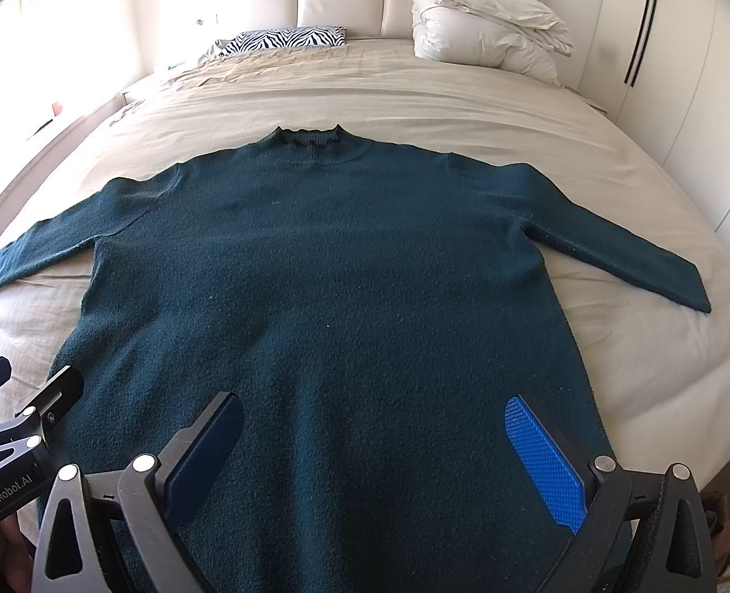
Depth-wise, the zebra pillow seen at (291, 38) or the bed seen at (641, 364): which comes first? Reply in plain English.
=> Of the zebra pillow seen at (291, 38) and the bed seen at (641, 364), the lower depth value goes to the bed.
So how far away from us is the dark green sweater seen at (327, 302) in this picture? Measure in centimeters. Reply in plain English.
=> The distance between the lens and the dark green sweater seen at (327, 302) is 27.9 centimeters.
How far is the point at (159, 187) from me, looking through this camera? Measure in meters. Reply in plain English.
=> The point at (159, 187) lies at roughly 0.401 meters from the camera.
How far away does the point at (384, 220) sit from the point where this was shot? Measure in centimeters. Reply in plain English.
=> In camera coordinates, the point at (384, 220) has a depth of 34.6 centimeters.
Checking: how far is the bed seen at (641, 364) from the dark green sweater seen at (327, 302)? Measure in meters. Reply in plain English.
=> The estimated distance from the dark green sweater seen at (327, 302) to the bed seen at (641, 364) is 0.339 meters.
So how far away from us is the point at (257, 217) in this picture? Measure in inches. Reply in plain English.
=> The point at (257, 217) lies at roughly 13.8 inches from the camera.
